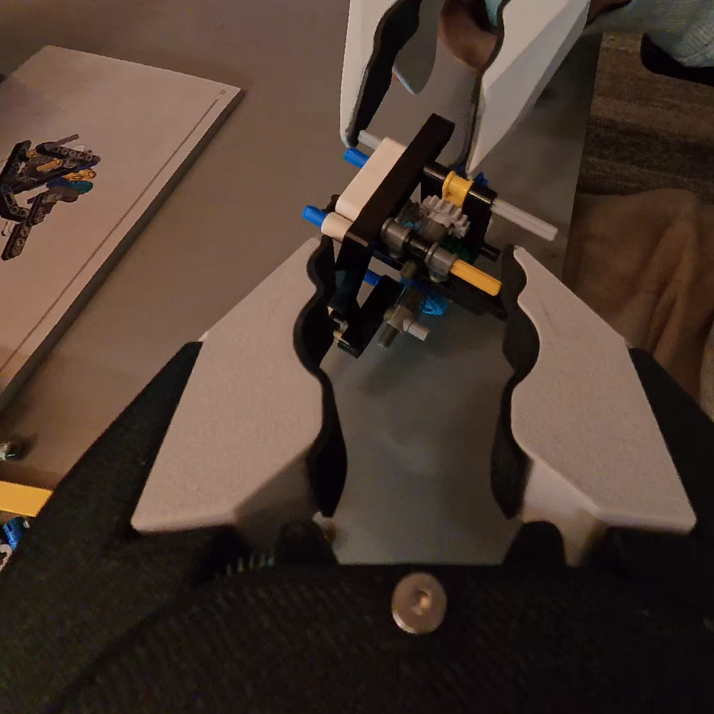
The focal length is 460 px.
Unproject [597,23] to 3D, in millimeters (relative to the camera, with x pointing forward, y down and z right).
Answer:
(202, -177, 127)

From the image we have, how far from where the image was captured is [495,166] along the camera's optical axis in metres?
0.217

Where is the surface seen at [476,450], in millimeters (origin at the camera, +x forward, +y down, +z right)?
(169, 32, 45)

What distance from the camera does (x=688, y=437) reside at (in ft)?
0.227

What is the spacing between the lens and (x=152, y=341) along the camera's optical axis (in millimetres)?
201

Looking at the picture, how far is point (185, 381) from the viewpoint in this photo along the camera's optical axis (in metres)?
0.091

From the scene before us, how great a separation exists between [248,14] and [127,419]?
0.307m

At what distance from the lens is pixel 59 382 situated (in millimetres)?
199

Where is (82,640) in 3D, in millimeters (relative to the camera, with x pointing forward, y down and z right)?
(61, 30, -29)

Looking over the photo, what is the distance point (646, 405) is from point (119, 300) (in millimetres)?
203

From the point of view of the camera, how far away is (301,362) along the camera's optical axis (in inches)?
3.58

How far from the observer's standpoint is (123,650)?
56 millimetres

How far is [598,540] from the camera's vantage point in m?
0.064

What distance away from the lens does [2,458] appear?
0.185 meters
